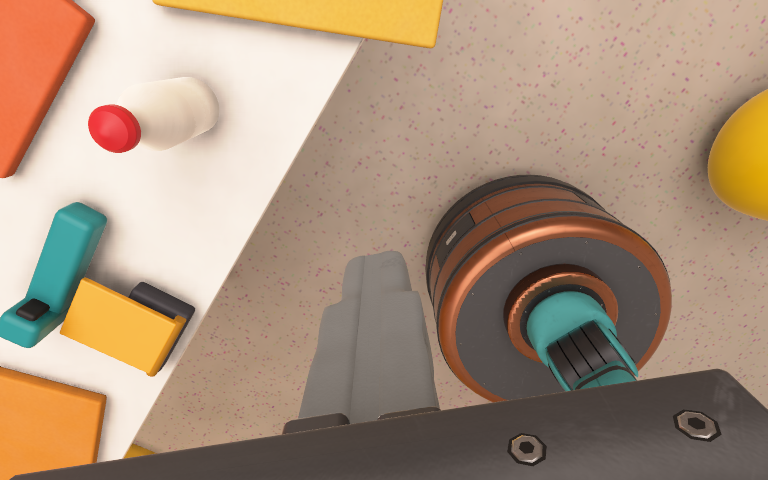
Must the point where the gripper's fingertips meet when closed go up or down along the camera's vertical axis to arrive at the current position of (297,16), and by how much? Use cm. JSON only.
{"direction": "up", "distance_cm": 26.3}

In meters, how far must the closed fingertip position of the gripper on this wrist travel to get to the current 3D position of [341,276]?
1.389

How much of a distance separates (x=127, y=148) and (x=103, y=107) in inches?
1.48

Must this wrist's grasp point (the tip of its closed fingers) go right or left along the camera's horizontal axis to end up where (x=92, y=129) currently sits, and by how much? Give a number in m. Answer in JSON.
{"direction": "left", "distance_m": 0.252}

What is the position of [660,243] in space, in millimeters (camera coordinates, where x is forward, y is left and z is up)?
(1471, -951, -12)

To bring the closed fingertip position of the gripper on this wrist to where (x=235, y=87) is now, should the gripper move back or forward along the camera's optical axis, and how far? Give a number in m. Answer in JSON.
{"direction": "forward", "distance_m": 0.377}

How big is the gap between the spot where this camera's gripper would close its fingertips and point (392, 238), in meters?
1.315

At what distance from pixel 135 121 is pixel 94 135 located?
0.035 metres

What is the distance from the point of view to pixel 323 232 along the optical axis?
145.8cm

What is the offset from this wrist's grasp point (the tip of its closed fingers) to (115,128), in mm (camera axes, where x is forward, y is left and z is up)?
(218, 231, 110)

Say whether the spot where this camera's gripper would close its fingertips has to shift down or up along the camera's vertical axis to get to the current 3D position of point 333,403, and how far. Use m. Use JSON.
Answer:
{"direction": "down", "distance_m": 0.019}

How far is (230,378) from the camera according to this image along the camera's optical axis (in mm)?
1723

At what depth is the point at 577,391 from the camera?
0.201 feet

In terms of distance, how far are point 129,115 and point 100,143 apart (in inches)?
1.40

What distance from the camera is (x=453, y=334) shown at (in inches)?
43.14

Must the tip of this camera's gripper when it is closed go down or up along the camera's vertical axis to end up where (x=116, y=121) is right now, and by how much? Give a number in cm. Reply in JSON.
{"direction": "up", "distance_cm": 11.6}

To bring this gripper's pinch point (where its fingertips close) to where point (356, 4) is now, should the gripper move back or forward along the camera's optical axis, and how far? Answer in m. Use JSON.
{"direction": "forward", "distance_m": 0.320}

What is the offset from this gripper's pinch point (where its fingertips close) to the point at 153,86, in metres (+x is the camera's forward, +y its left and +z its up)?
(0.276, 0.229, 0.167)

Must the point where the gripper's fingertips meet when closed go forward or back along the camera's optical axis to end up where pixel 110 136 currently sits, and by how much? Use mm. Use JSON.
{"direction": "forward", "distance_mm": 219}

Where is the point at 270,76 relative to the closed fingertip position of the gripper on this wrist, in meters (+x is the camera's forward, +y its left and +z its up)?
(0.371, 0.137, 0.214)
